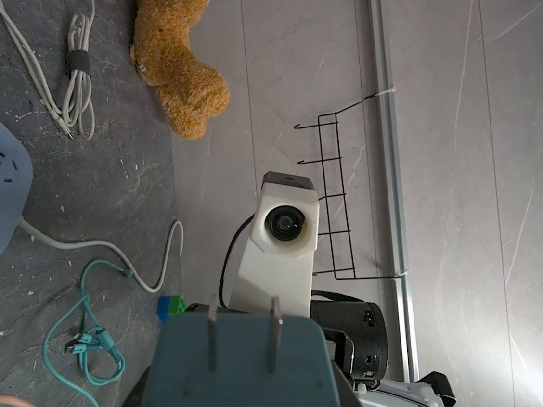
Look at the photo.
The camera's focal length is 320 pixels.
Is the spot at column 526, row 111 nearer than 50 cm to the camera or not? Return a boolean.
False

